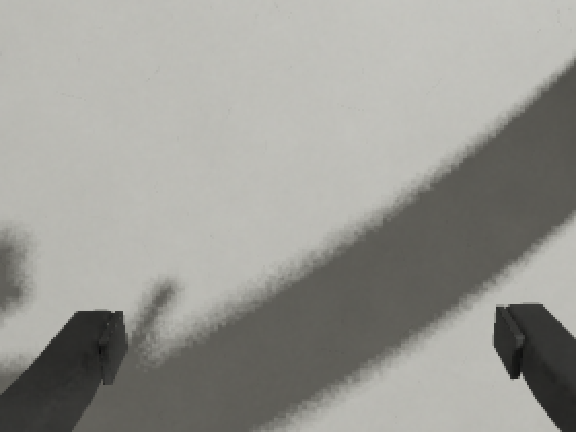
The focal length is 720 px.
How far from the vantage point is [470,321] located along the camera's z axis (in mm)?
507

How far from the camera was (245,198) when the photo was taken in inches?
18.57

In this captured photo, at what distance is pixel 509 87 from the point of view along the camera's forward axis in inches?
17.87

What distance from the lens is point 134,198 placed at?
1.538ft

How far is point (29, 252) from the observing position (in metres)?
0.48

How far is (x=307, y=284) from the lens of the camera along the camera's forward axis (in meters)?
0.49
